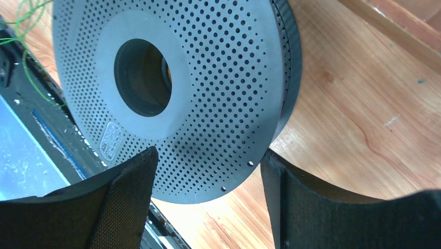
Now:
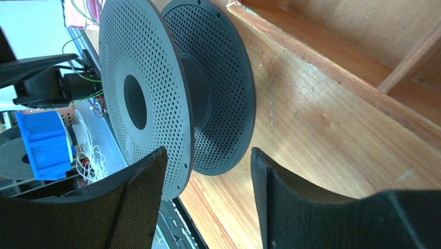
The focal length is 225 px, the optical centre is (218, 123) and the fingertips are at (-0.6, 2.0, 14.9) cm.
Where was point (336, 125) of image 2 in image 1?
[339, 81]
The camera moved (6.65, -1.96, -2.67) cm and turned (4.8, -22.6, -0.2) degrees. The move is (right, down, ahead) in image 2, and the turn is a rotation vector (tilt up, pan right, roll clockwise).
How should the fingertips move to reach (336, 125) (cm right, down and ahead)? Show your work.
Same point in image 1: (339, 81)
Lens distortion: small
Corrected for the turn = (339, 81) rotated by (-4.8, 22.6, 0.2) degrees = (491, 89)
Parallax in x = 491 − 336 = 155 px
Pixels from centre = 491 − 218 = 273 px
Depth = (focal length × move right − pixels from centre × move ahead) / parallax = (225 × 6.65 − 273 × (-2.67)) / 155 = (1496.25 − (-728.91)) / 155 = 2225.16 / 155 = 14.4 cm
Right of the camera = (x − centre x) × depth / focal length = (336 − 218) × 14.4 / 225 = 7.6 cm
Down from the camera = (y − centre y) × depth / focal length = (125 − 123) × 14.4 / 225 = 0.1 cm
From the fingertips = (right, down, depth) − fingertips = (7.6, 0.1, 14.4) − (-0.6, 2.0, 14.9) = (8.2, -1.9, -0.5) cm
Between the fingers? no
